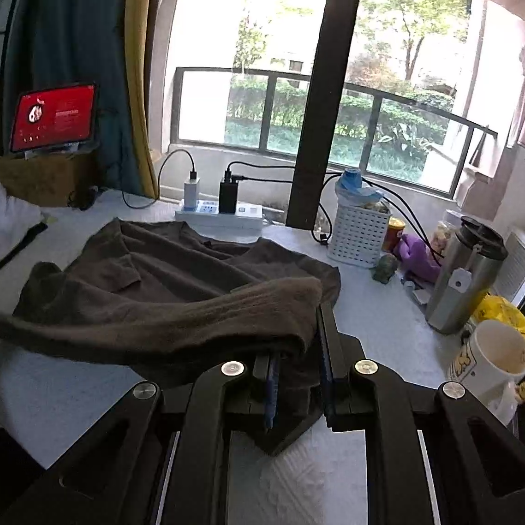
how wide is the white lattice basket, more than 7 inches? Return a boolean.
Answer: False
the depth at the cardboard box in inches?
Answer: Roughly 18.7 inches
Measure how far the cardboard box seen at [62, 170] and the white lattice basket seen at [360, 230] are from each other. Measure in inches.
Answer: Roughly 26.2 inches
